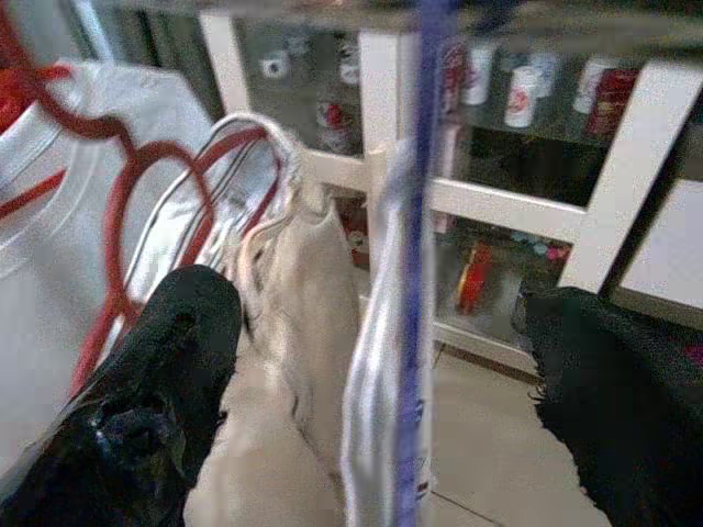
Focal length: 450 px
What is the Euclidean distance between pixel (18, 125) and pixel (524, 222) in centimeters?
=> Pixel (18, 125) and pixel (524, 222) are 64.0 cm apart.
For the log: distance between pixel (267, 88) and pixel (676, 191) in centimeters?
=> The actual distance between pixel (267, 88) and pixel (676, 191) is close to 68.5 cm.
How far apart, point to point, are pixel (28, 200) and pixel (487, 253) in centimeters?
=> The distance separating pixel (28, 200) and pixel (487, 253) is roughly 75.8 cm.
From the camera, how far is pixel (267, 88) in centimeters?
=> The z-distance from the camera to pixel (267, 88) is 85.0 cm.
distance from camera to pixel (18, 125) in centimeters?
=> Pixel (18, 125) is at a depth of 27.5 cm.
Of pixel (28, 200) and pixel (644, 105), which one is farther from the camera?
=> Seen from the camera, of pixel (644, 105) and pixel (28, 200) the further one is pixel (644, 105).
